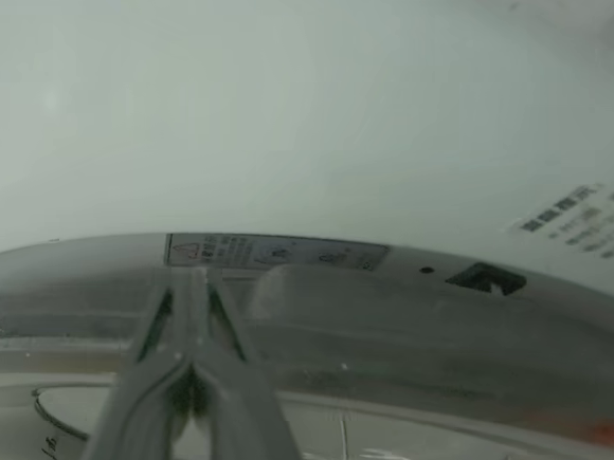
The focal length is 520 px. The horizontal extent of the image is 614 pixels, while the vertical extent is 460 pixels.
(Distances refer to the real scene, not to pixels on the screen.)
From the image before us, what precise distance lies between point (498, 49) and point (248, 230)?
0.259ft

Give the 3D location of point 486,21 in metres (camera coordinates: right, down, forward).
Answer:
(0.034, -0.041, 0.114)

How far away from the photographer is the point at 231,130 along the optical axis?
0.13 metres

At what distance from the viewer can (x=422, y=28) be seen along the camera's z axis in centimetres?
11.3

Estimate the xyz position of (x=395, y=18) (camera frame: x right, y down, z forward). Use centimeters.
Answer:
(1.6, -4.1, 11.1)

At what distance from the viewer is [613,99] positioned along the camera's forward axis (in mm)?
131

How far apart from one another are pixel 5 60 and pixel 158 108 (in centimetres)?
3.7

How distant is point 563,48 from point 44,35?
0.11 m

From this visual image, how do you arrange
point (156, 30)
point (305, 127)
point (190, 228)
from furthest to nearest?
point (190, 228) → point (305, 127) → point (156, 30)

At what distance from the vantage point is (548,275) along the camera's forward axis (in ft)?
0.59

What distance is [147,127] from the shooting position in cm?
12.8

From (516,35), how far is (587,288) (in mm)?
100

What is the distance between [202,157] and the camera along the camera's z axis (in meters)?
0.14

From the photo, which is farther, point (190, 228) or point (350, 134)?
point (190, 228)

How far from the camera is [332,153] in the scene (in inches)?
5.40

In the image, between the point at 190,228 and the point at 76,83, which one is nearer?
the point at 76,83

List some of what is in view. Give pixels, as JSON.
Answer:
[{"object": "small label", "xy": [275, 252]}]

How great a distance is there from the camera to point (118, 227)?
159 mm
